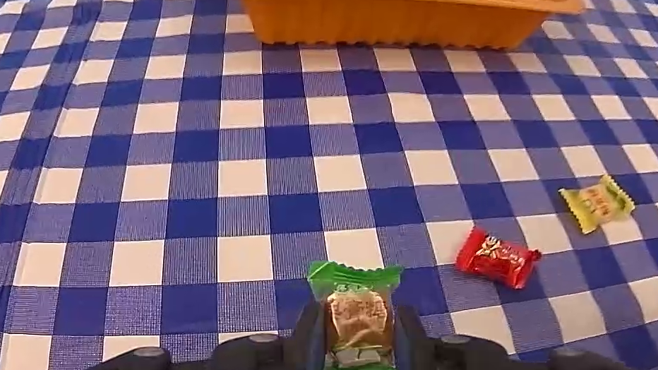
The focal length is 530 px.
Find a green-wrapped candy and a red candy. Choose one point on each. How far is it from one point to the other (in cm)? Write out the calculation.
Green-wrapped candy: pixel (353, 319), depth ≈ 14.3 cm
Red candy: pixel (497, 257), depth ≈ 26.0 cm
Difference across the image ≈ 7.1 cm
Depth difference = 26.0 - 14.3 = 11.7 cm
Distance = √(difference across the image² + depth difference²) = √(7.1² + 11.7²) = 13.7 cm
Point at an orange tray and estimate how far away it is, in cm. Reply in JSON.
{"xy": [389, 21], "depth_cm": 37.2}
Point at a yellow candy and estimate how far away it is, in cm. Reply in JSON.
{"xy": [595, 201], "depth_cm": 30.2}
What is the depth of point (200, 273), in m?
0.25
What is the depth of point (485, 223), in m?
0.29
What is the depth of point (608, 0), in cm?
50.4
